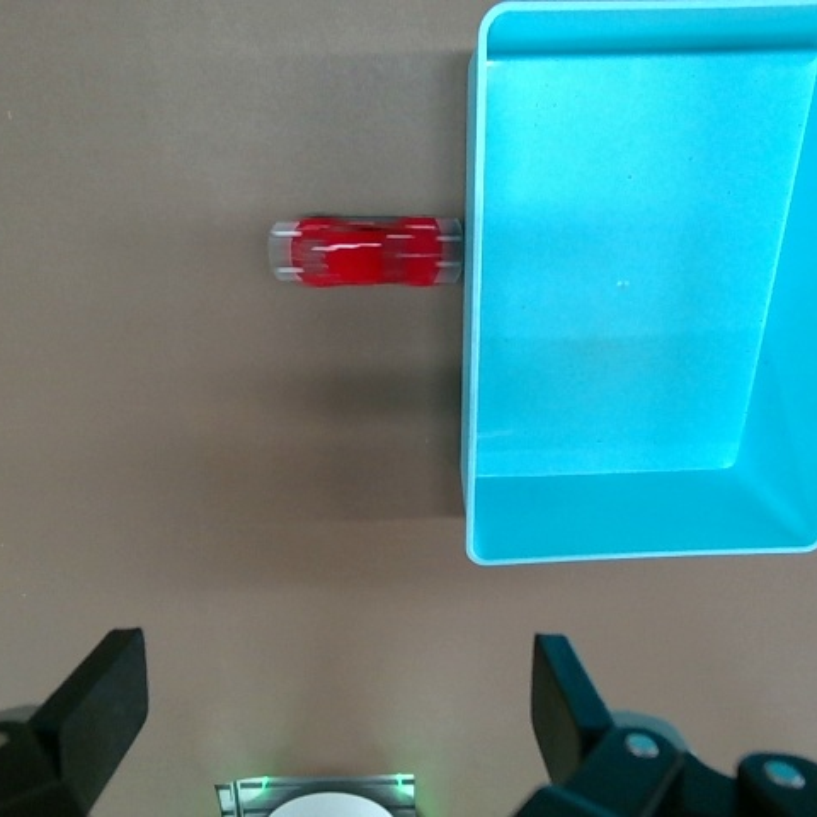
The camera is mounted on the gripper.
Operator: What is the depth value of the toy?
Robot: Approx. 42.0 cm
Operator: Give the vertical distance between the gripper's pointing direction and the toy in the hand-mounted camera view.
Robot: Up 12.9 cm
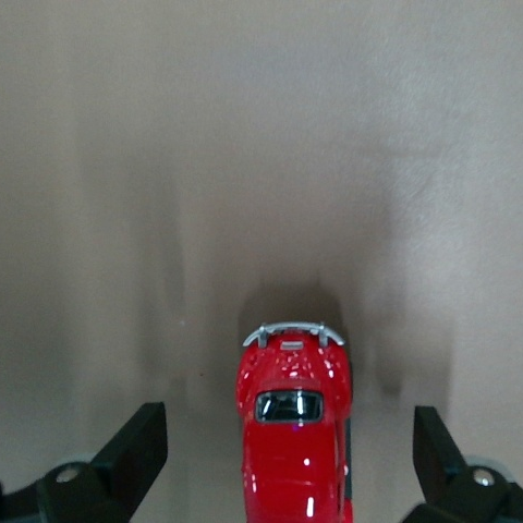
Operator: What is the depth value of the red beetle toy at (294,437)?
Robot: Approx. 14.2 cm
